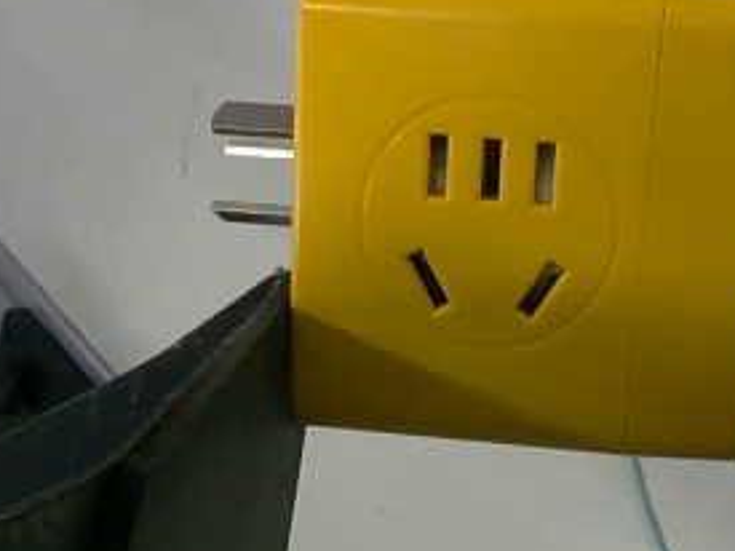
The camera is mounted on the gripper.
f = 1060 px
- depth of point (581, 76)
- About 11.6 cm
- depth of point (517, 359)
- About 12.6 cm
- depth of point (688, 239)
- About 11.8 cm
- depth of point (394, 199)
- About 12.4 cm
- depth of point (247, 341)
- About 11.9 cm
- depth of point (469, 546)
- About 35.7 cm
